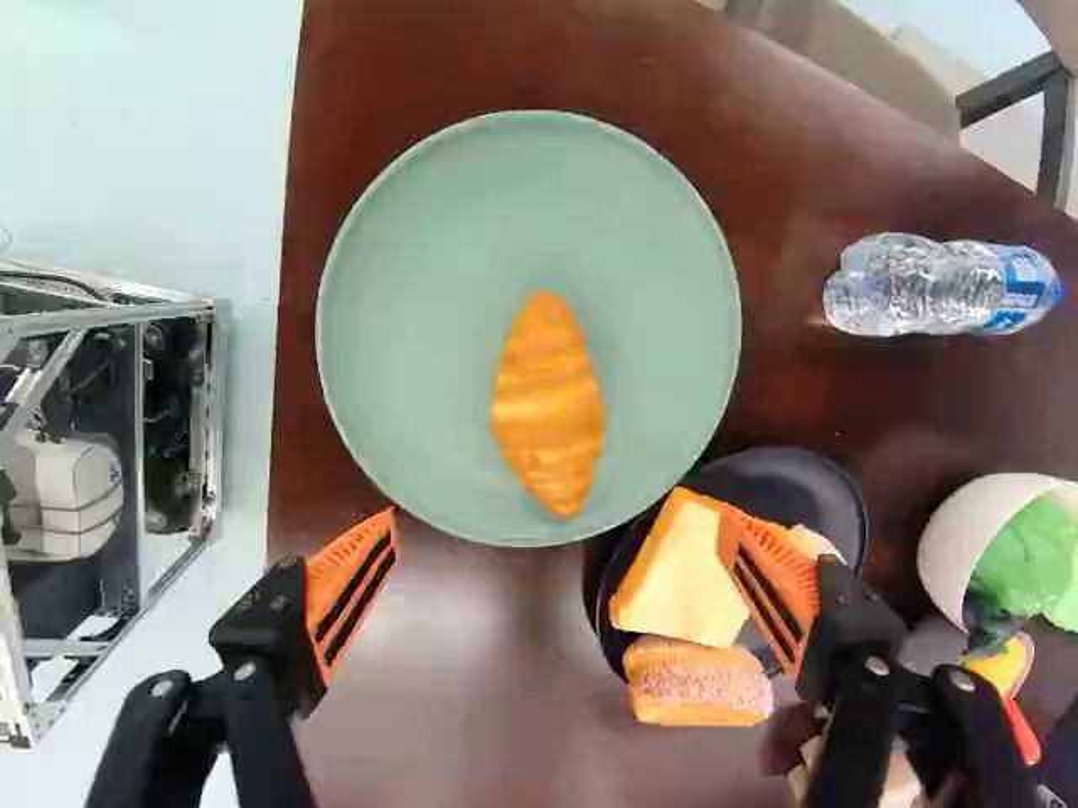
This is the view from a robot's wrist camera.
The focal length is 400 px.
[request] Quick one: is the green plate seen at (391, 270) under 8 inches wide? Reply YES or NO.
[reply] NO
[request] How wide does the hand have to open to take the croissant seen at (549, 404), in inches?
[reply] Approximately 2.5 inches
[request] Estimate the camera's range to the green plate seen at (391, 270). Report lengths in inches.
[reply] Approximately 8.3 inches
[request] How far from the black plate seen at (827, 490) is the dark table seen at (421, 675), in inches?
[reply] Approximately 14.2 inches
